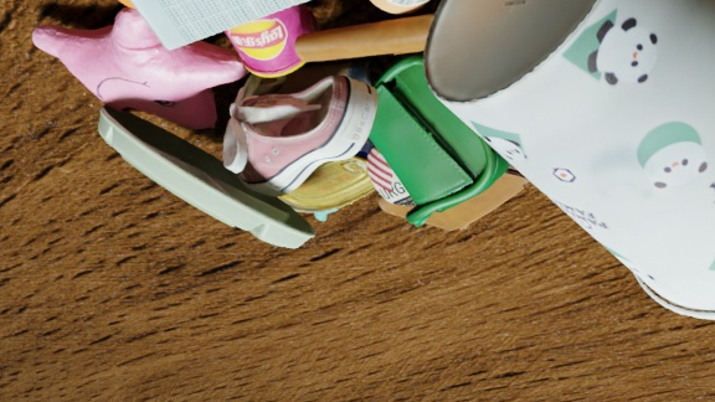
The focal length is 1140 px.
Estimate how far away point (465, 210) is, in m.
1.112
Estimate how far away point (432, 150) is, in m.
0.917
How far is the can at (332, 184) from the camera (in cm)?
113.1
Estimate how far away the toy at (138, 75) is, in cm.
101.2
